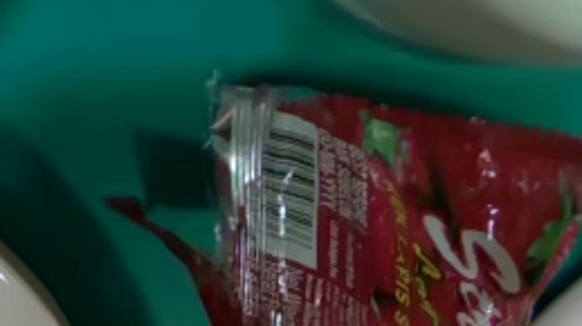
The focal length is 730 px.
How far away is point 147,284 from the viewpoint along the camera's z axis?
6.93 inches

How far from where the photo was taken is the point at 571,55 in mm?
94

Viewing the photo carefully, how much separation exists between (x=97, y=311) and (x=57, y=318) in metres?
0.02

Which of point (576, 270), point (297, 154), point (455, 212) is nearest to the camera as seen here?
point (455, 212)

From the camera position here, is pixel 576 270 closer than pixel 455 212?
No

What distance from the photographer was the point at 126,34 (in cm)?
16.1

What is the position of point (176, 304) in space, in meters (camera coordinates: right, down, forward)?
(-0.028, 0.034, 0.177)

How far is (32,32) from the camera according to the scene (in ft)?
0.53

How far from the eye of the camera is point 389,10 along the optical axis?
0.13 m

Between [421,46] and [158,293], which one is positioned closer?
[421,46]

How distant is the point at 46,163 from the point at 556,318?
0.12 meters

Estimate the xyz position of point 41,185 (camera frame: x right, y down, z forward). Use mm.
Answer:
(-60, 6, 170)

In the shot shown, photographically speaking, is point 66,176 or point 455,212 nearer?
point 455,212

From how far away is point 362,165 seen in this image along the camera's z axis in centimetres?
13.7

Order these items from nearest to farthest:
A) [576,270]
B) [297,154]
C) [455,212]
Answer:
[455,212]
[297,154]
[576,270]

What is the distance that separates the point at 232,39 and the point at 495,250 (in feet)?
0.24

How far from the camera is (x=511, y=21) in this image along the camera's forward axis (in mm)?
85

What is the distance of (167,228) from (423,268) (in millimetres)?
65

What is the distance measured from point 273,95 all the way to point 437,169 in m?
0.04

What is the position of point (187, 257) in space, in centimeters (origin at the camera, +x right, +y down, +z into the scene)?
(-2.3, 2.0, 15.7)

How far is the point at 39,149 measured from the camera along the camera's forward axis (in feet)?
0.55

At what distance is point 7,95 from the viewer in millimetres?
165

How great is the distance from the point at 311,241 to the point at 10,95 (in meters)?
0.08
